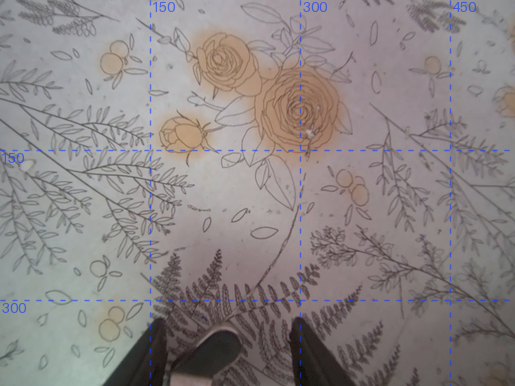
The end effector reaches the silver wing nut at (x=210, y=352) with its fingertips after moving 7 mm left, 5 mm down and 4 mm back.
